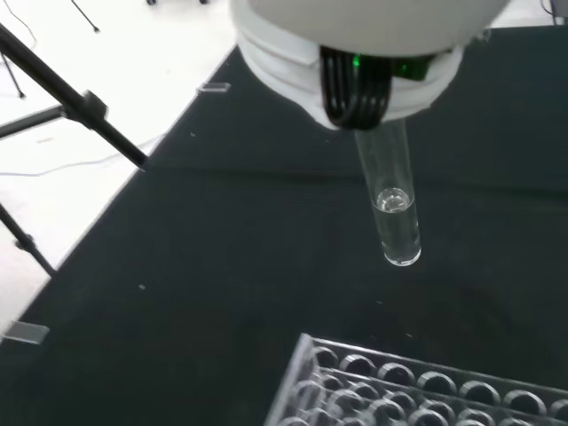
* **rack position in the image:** (417, 390)
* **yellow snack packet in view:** No.
